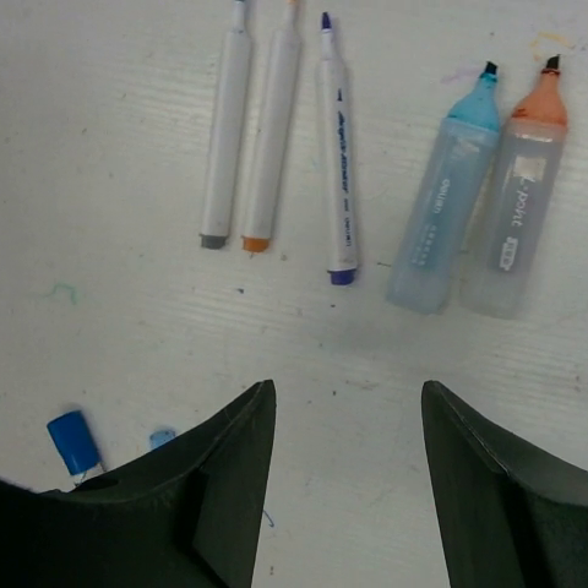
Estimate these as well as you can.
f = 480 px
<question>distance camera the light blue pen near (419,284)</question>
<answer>Around 20.2 centimetres</answer>
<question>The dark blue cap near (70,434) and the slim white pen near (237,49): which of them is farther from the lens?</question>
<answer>The dark blue cap</answer>
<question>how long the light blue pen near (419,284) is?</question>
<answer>Around 10.2 centimetres</answer>
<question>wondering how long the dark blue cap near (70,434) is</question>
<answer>Around 3.2 centimetres</answer>
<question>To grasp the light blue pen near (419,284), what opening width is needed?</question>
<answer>Around 2.2 centimetres</answer>
